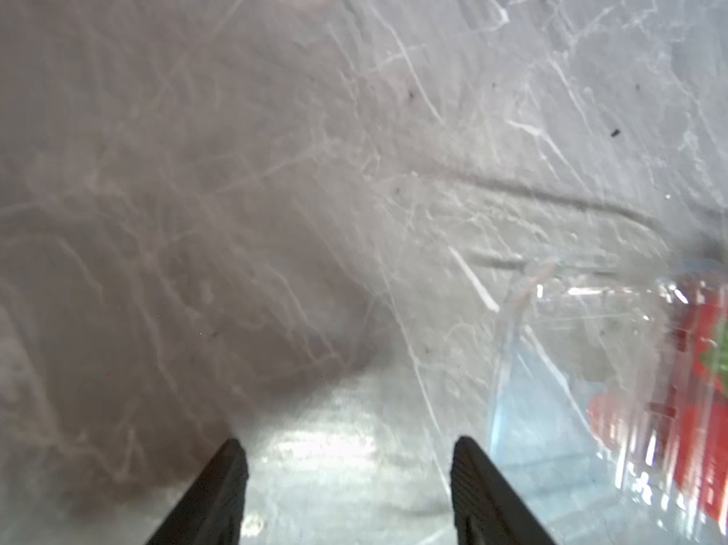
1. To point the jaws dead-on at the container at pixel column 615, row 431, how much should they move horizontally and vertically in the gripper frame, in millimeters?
right: 106 / down: 50
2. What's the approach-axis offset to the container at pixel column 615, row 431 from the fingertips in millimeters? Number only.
47
